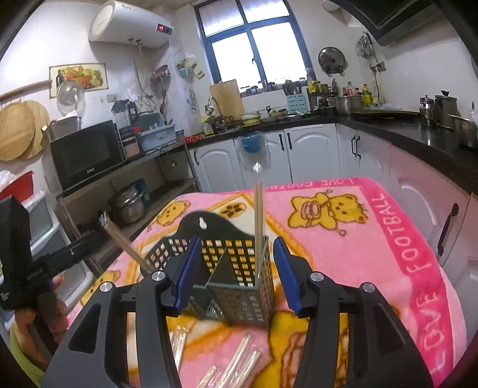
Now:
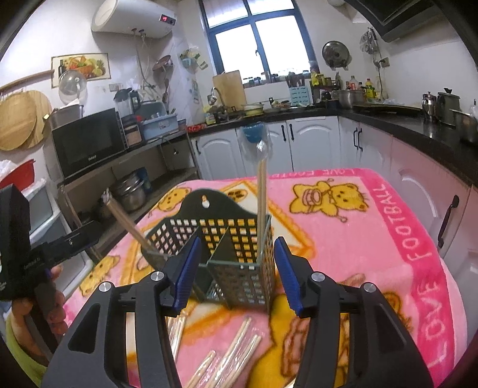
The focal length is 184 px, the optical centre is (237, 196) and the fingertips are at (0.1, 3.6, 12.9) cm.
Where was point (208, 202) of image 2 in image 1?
[205, 224]
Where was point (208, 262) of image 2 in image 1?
[207, 285]
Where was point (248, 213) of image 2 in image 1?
[245, 234]
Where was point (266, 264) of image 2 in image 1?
[264, 285]
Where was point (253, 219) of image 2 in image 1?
[250, 240]
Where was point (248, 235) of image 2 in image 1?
[246, 255]
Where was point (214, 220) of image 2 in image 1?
[211, 241]
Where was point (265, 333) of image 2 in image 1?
[264, 349]
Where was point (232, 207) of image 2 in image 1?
[229, 228]
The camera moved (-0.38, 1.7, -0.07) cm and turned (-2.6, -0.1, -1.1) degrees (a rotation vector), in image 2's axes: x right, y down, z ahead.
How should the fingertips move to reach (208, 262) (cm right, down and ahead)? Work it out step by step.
Match in image 1: (207, 285)
Lens distortion: too large to triangulate
Estimated depth ≈ 19.3 cm
Right of the camera ≈ -3.2 cm
Down from the camera ≈ 7.4 cm
Offset = (right, down, depth) - fingertips = (-3.2, 7.4, 19.3) - (0.1, 3.6, 12.9) = (-3.3, 3.8, 6.4) cm
Is that point where the fingertips would close? no
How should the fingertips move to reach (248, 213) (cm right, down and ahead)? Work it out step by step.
Match in image 1: (245, 234)
Lens distortion: small
Without the rotation = (245, 234) rotated by (2.6, 0.1, 1.1) degrees = (245, 226)
Shift in y = 226 - 213 = 13 px
Pixels from centre = 226 - 196 = 30 px
Depth = (focal length × move down - pixels from centre × move ahead) / shift = (184 × 1.7 - 30 × (-0.07)) / 13 = (312.8 - (-2.1)) / 13 = 314.9 / 13 = 24.2 cm
Right of the camera = (x - centre x) × depth / focal length = (248 - 237) × 24.2 / 184 = 1.4 cm
Down from the camera = (y - centre y) × depth / focal length = (213 - 196) × 24.2 / 184 = 2.2 cm
Offset = (right, down, depth) - fingertips = (1.4, 2.2, 24.2) - (0.1, 3.6, 12.9) = (1.3, -1.4, 11.3) cm
Is that point where the fingertips would close? no
